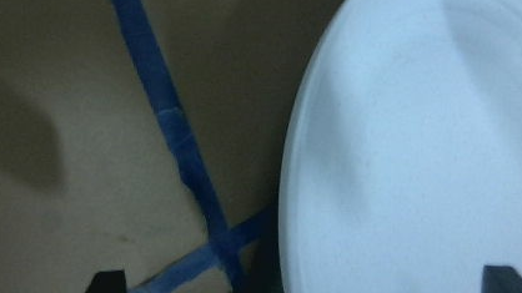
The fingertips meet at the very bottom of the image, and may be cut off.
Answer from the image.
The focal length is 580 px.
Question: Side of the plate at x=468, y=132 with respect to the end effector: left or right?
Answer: Should be right.

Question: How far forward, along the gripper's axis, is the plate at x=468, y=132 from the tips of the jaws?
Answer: Still 82 millimeters.

